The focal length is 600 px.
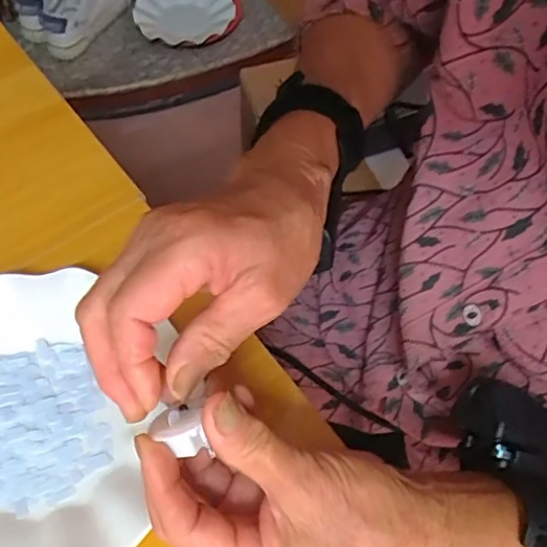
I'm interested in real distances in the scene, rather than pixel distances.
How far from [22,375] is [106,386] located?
123 mm

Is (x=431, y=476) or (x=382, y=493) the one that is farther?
(x=431, y=476)

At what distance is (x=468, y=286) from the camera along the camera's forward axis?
1.147 ft

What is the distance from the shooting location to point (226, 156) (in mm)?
1120

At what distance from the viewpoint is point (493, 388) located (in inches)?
12.40

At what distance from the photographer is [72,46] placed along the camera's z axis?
1141mm

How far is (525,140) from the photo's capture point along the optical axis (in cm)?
32.4

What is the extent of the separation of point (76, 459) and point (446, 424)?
0.776 feet

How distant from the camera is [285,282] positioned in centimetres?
26.4

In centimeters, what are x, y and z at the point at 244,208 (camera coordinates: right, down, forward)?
(-1.3, -2.6, 26.0)

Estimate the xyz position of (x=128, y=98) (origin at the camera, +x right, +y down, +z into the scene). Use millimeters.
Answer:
(-271, -314, 1140)

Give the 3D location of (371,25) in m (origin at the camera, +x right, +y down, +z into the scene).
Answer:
(0.055, -0.139, 0.369)

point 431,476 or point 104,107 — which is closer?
point 431,476

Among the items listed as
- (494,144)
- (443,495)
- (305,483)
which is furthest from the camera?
(494,144)

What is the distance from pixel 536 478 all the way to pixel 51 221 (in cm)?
34.5

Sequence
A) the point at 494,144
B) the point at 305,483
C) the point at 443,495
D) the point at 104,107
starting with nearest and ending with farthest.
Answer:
the point at 305,483, the point at 443,495, the point at 494,144, the point at 104,107

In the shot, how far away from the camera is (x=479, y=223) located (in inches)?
13.42

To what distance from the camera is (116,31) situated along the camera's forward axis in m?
1.194

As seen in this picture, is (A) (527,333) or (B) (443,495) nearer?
(B) (443,495)

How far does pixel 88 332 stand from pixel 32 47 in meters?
1.136

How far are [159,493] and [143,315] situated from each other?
78 millimetres

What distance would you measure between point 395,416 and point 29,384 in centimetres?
23.5

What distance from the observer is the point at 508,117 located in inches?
12.94
